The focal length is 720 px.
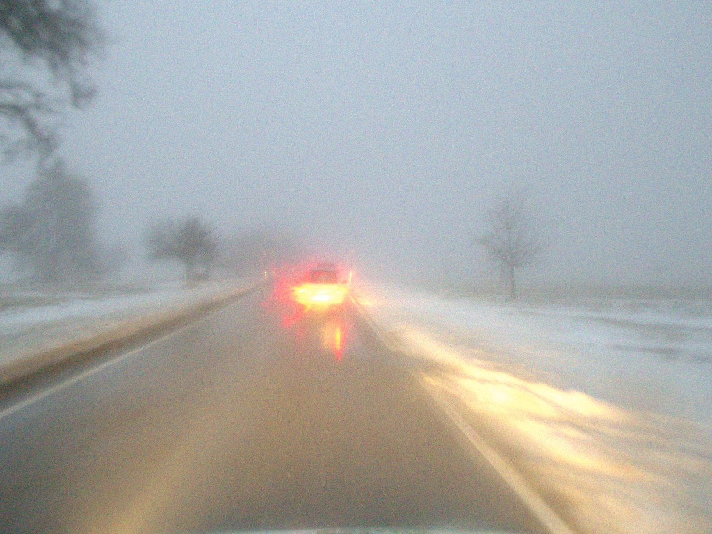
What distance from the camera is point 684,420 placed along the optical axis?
742 cm

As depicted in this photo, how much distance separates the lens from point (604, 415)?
24.7 feet

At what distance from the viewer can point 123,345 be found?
1361cm

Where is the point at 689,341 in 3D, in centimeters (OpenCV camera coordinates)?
(896, 189, 1955)

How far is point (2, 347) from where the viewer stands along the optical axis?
39.4ft

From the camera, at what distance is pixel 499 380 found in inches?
351

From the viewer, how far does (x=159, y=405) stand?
7664 millimetres

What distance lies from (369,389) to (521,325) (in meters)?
13.8

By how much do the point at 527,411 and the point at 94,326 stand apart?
38.9ft

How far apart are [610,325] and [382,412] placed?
16.9 meters

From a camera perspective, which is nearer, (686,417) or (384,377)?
(686,417)

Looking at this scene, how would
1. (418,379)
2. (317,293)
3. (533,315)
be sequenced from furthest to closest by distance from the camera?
(533,315)
(317,293)
(418,379)

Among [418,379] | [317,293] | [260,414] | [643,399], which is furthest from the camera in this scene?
[317,293]

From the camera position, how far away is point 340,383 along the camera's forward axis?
9.44 metres

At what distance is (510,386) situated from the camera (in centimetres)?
866

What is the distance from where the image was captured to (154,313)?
19.4m

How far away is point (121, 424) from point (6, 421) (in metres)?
1.20

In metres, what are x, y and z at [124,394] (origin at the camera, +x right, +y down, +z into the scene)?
(-2.72, 1.42, 8.37)

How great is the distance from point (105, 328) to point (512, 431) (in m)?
10.8

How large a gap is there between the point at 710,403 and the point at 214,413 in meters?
5.70

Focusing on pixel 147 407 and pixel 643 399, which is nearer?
pixel 147 407

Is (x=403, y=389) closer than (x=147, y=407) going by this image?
No

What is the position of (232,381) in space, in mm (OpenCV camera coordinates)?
(-1619, 1434, 9395)
